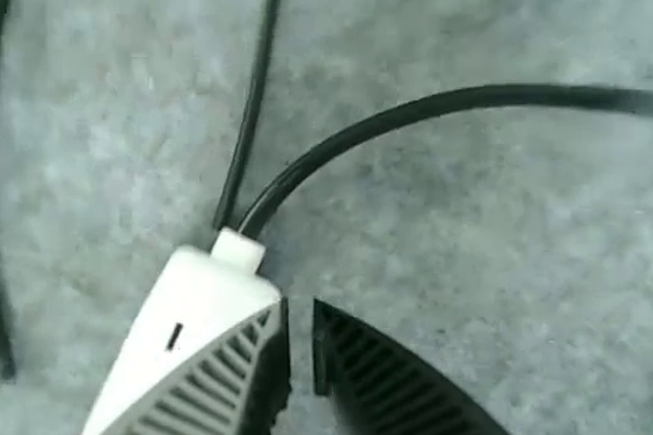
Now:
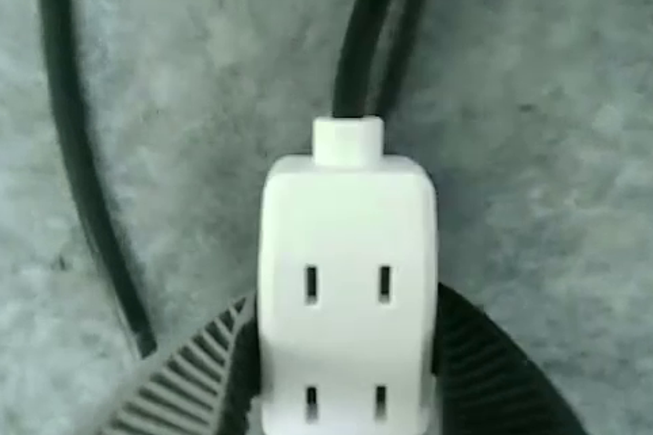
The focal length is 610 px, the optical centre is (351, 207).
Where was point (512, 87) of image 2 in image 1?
[310, 196]
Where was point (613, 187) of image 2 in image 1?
[384, 275]
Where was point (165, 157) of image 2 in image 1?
[46, 224]
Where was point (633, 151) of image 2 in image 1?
[395, 249]
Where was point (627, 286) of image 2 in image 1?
hidden
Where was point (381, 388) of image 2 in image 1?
hidden
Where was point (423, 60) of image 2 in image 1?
[246, 171]
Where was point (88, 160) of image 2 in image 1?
out of view
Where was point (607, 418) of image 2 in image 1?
out of view
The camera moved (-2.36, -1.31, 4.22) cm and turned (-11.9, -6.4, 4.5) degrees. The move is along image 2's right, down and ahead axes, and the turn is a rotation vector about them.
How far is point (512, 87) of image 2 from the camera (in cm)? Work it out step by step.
Same point in image 1: (310, 196)
Lens distortion: small
Corrected for the turn = (310, 196) rotated by (11.9, 6.4, -4.5) degrees = (372, 68)
Parallax in x = 372 - 512 = -140 px
Pixels from centre = 372 - 351 = 21 px
Depth = (focal length · move right - pixels from centre · move ahead) / parallax = (610 · (-2.36) - 21 · 4.22) / (-140) = (-1439.6 - 88.62) / (-140) = -1528.22 / (-140) = 10.9 cm
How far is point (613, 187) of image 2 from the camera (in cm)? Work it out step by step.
Same point in image 1: (384, 275)
Lens distortion: small
Corrected for the turn = (384, 275) rotated by (11.9, 6.4, -4.5) degrees = (453, 142)
Parallax in x = 453 - 613 = -160 px
Pixels from centre = 453 - 351 = 102 px
Depth = (focal length · move right - pixels from centre · move ahead) / parallax = (610 · (-2.36) - 102 · 4.22) / (-160) = (-1439.6 - 430.44) / (-160) = -1870.04 / (-160) = 11.7 cm
